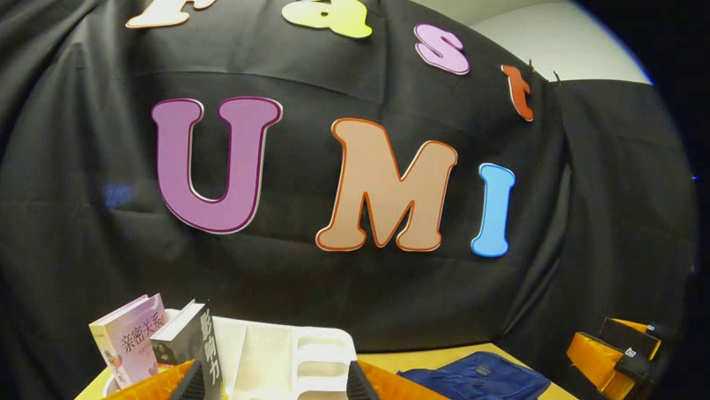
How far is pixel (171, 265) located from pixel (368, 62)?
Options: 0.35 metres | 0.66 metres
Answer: 0.66 metres
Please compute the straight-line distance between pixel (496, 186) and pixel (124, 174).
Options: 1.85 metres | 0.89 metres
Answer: 0.89 metres
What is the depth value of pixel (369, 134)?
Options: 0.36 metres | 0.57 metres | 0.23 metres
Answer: 0.57 metres
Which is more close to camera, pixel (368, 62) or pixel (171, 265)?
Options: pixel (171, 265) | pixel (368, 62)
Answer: pixel (171, 265)
